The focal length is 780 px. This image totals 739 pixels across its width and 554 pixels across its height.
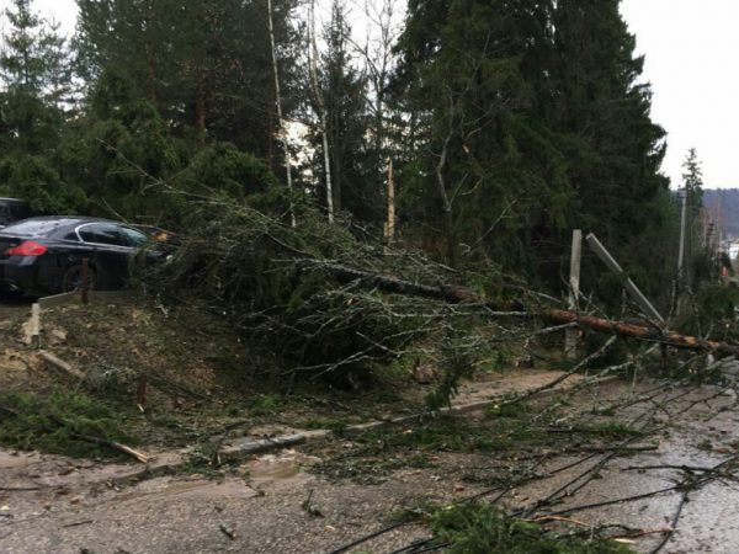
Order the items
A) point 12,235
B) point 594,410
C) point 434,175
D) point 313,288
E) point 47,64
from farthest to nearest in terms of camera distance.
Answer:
point 47,64, point 434,175, point 12,235, point 313,288, point 594,410

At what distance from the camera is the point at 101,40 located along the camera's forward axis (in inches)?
975

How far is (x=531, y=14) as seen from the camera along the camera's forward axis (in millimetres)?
17937

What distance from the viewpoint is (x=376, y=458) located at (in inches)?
295

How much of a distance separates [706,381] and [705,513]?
106 centimetres

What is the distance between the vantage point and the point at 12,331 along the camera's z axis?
977 centimetres

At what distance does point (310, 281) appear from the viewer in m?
9.04

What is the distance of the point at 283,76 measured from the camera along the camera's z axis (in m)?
24.9

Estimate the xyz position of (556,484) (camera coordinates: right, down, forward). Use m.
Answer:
(1.62, 1.80, 6.73)

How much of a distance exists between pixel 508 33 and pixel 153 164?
8.46 metres

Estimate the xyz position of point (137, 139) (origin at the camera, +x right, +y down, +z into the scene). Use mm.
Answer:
(-4530, -2681, 15331)

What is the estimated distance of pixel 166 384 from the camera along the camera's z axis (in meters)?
9.09

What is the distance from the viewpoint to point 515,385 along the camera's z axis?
40.1 ft

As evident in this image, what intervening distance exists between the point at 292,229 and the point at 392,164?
15813 millimetres

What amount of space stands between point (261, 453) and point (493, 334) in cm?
258

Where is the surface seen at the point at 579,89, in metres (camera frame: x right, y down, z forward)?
(5.42, -4.84, 20.05)

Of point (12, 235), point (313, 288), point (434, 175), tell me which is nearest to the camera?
point (313, 288)

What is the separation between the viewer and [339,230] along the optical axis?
970 centimetres

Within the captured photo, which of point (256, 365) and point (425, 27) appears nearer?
point (256, 365)

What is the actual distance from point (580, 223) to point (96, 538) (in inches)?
651

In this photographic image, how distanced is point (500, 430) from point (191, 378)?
375cm

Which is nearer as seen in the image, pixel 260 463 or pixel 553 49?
pixel 260 463

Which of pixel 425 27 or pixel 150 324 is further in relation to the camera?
pixel 425 27
